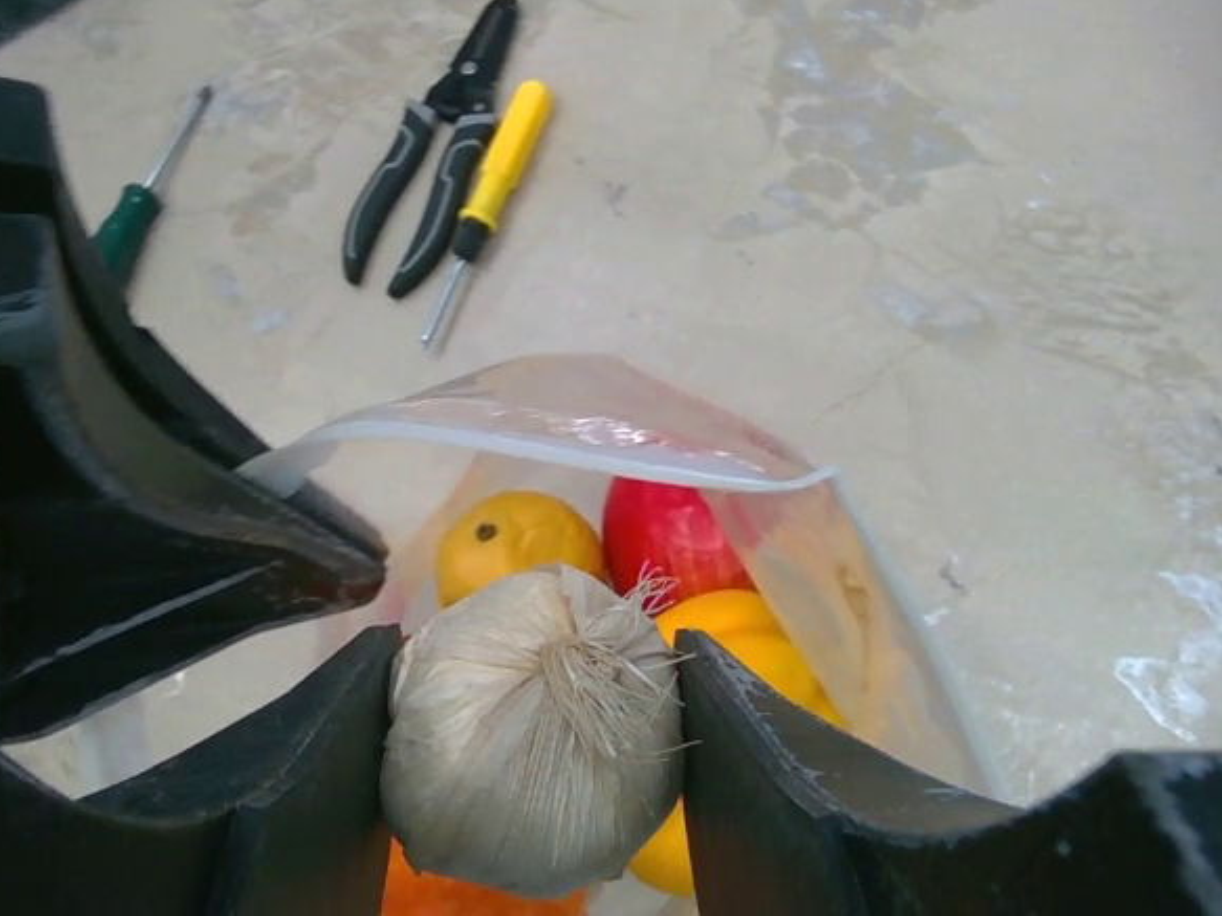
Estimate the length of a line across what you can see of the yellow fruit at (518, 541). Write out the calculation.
Physical span ≈ 5.4 cm
Opposite edges: (437, 555), (594, 528)
Apparent span = √((594 - 437)² + (555 - 528)²) = 159 px
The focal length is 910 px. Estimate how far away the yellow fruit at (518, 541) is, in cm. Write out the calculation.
Depth = focal length × physical span / apparent span = 910 × 5.4 / 159 = 30.9 cm
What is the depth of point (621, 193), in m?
0.438
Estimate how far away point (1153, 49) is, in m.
0.387
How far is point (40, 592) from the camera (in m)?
0.146
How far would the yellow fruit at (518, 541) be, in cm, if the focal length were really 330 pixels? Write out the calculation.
Depth = focal length × physical span / apparent span = 330 × 5.4 / 159 = 11.2 cm
